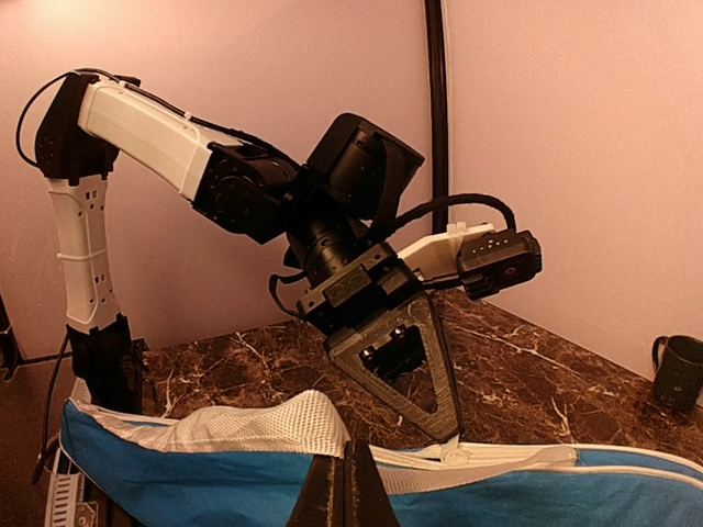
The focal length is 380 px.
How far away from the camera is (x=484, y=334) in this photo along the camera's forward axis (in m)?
0.658

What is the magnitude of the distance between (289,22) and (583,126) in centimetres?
59.5

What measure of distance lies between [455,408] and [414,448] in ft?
0.877

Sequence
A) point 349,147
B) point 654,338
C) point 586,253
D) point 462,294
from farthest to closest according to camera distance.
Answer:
point 462,294 → point 586,253 → point 654,338 → point 349,147

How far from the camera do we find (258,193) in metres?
0.266

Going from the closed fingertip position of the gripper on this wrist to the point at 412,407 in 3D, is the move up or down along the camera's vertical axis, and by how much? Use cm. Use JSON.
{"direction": "down", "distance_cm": 2.6}

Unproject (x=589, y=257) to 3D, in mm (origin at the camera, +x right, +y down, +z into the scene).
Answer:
(443, -13, 573)

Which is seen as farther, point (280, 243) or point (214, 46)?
point (280, 243)

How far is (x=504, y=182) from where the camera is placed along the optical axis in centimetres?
73.1

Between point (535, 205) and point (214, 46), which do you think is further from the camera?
point (535, 205)

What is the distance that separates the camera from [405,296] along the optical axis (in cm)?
20.7

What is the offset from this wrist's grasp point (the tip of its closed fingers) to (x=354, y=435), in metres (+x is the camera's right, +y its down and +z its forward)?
(0.016, 0.161, 0.344)

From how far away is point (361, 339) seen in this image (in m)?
0.212

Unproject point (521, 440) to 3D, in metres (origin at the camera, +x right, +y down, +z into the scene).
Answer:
(0.223, 0.218, 0.395)

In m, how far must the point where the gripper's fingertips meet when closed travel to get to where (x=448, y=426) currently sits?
0.107

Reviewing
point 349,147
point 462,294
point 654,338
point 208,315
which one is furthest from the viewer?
point 462,294

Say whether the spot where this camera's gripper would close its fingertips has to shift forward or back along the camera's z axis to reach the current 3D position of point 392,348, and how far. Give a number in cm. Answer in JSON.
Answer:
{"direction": "forward", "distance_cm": 11.5}

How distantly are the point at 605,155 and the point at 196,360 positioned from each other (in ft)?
2.590

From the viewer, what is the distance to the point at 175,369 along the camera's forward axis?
1.901ft

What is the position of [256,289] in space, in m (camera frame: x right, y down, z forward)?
(-0.175, 0.051, 0.765)

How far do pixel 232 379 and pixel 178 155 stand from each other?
388 mm

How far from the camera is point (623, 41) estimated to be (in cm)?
41.7

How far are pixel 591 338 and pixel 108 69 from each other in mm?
1006

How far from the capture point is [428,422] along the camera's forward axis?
185mm

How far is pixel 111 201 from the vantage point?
592 mm

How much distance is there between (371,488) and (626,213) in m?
0.643

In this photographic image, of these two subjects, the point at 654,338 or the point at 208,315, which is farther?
the point at 208,315
